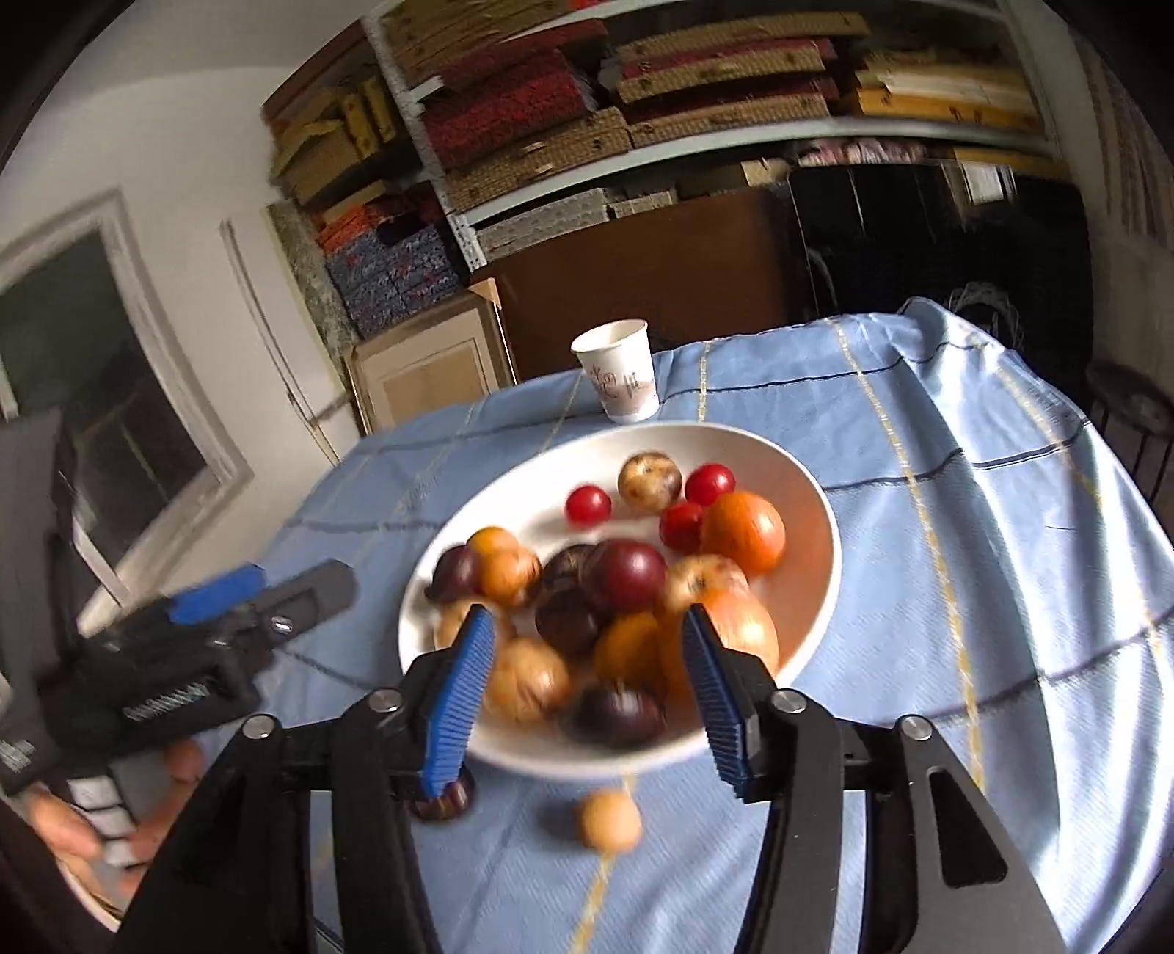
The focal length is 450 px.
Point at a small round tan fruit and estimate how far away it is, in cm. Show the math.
Position in the image: (650, 481)
Edge pixels: (628, 503), (671, 459)
Apparent size = sqrt((671 - 628)^2 + (503 - 459)^2) = 62 px
Real size: about 4.0 cm
Distance from the camera = focal length * real size / apparent size = 450 * 4.0 / 62 = 29.0 cm
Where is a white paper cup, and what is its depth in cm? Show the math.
Position in the image: (613, 352)
Edge pixels: (589, 377), (652, 367)
Apparent size = sqrt((652 - 589)^2 + (377 - 367)^2) = 64 px
Real size: about 5.9 cm
Distance from the camera = focal length * real size / apparent size = 450 * 5.9 / 64 = 41.5 cm
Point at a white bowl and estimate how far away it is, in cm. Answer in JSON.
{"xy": [523, 501], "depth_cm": 33.8}
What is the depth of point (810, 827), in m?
0.05
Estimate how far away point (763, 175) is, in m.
0.91
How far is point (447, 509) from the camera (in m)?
0.41
